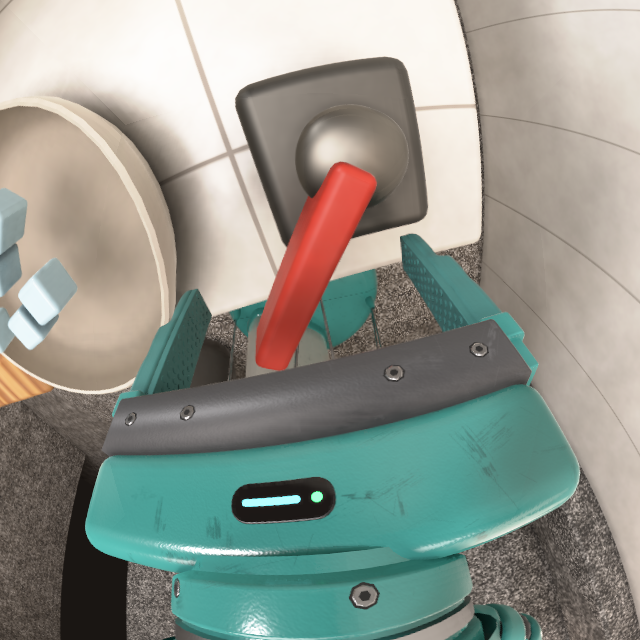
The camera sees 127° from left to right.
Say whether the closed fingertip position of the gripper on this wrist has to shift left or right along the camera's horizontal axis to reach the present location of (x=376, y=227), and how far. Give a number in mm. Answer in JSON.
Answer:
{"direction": "right", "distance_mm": 43}

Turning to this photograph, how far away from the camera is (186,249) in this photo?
239 millimetres

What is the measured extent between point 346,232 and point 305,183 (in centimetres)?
2.8

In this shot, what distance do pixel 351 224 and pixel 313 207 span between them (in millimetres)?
18

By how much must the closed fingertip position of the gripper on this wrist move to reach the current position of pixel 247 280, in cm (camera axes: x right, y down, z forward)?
(-5.9, -1.5, 11.9)

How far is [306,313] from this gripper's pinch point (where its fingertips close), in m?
0.023

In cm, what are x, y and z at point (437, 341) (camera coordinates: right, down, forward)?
(2.8, 0.5, 6.4)

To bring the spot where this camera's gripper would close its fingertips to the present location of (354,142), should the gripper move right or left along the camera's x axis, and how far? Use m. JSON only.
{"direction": "right", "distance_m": 0.025}

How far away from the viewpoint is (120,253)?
0.722ft

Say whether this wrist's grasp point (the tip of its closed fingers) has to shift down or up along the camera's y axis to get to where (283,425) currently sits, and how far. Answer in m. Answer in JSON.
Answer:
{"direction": "down", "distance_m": 0.045}

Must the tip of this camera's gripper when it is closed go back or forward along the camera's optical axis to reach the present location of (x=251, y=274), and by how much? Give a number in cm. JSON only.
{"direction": "forward", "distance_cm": 11.6}

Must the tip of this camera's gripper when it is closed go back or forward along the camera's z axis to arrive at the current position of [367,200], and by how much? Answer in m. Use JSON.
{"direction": "back", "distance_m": 0.041}

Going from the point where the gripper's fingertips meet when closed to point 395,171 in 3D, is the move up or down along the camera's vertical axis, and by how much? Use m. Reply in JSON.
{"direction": "up", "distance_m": 0.042}

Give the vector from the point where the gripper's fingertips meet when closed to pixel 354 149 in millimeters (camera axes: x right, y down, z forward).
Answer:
(25, -45, -49)

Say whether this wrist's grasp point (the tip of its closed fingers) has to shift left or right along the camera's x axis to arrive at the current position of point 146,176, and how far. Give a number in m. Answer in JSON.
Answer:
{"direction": "left", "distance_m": 0.106}

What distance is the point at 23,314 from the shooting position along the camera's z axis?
13.7 cm

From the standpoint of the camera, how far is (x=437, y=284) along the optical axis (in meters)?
0.104

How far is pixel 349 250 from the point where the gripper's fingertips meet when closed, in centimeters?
12.7

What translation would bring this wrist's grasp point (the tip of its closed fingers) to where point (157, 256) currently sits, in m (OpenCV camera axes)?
(-0.097, -0.019, 0.017)

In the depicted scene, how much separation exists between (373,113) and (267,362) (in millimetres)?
135
